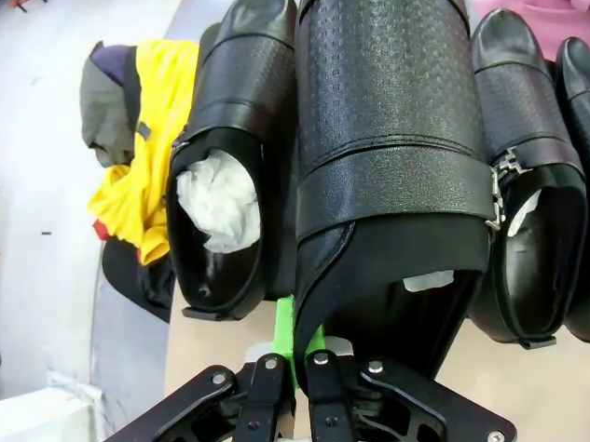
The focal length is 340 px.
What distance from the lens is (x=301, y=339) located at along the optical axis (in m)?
0.11

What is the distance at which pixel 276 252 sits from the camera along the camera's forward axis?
0.802ft

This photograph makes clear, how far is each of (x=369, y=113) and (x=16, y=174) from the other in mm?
2292

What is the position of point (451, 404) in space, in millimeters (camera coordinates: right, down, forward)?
(42, 49, 74)

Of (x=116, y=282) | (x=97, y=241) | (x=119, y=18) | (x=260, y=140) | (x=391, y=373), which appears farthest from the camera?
(x=119, y=18)

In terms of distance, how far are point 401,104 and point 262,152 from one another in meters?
0.11

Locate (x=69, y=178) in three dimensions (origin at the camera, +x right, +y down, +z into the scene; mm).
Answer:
(-1179, -228, 1489)

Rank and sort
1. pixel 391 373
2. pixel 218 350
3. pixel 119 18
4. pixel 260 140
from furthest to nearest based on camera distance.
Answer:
pixel 119 18
pixel 218 350
pixel 260 140
pixel 391 373

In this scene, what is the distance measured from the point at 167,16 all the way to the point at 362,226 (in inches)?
80.47

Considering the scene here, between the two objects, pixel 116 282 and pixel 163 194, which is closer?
pixel 163 194

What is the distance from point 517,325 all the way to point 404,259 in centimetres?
15.0

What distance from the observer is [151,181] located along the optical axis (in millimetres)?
701

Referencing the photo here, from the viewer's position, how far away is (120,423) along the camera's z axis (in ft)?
4.06

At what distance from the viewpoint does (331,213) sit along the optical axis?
0.10 m

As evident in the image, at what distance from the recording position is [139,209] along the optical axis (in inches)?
29.39

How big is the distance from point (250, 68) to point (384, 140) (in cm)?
15.2

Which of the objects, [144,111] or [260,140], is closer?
[260,140]

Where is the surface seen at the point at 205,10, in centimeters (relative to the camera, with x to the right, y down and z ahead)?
(-48.9, -115.1, 155.7)

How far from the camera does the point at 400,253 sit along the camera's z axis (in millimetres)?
94

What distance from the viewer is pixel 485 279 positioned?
7.97 inches

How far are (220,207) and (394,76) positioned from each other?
0.501 feet

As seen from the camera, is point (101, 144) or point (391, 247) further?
point (101, 144)

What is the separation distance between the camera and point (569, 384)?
284mm
